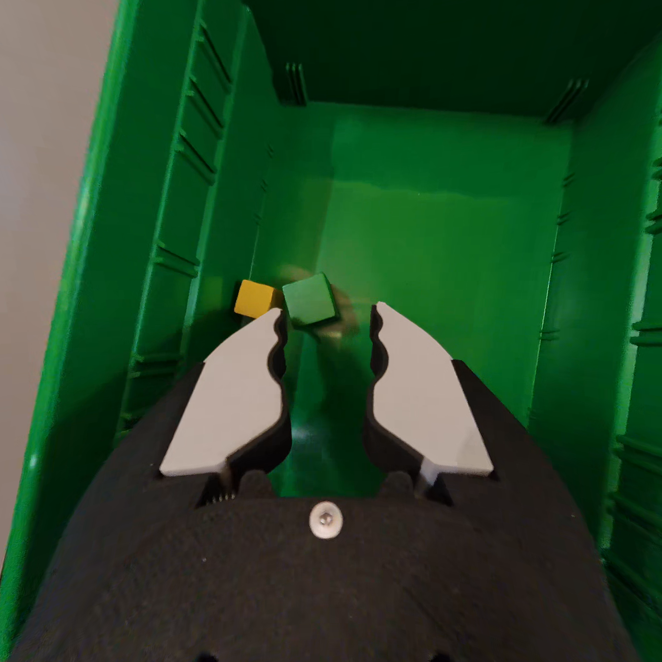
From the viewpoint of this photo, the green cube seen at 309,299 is 15 cm away.
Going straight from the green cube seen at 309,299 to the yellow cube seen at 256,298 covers 3 cm.
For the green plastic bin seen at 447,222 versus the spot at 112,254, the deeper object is the green plastic bin seen at 447,222.
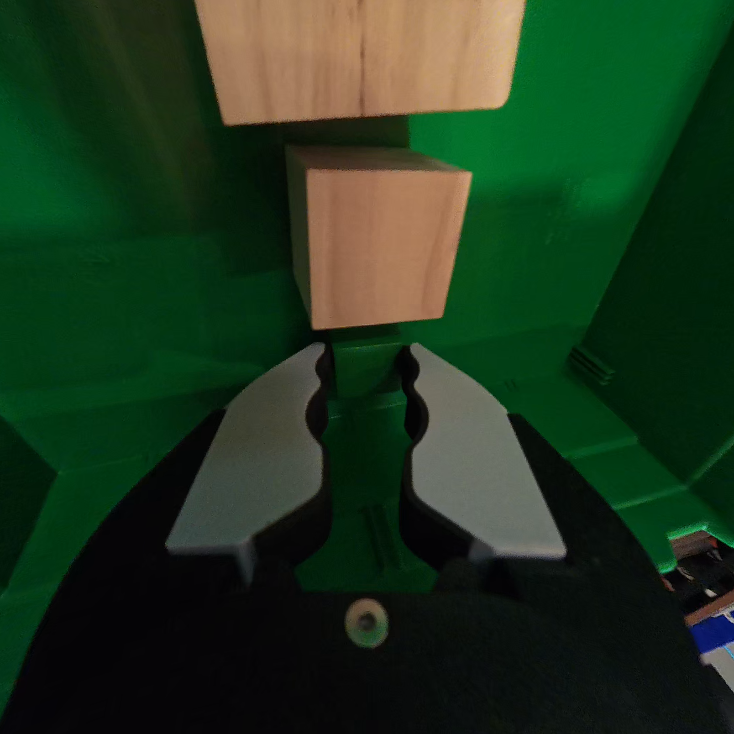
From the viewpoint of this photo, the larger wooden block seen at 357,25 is 6 cm away.
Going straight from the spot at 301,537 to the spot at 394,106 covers 8 cm.
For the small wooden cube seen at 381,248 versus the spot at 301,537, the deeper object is the small wooden cube seen at 381,248.
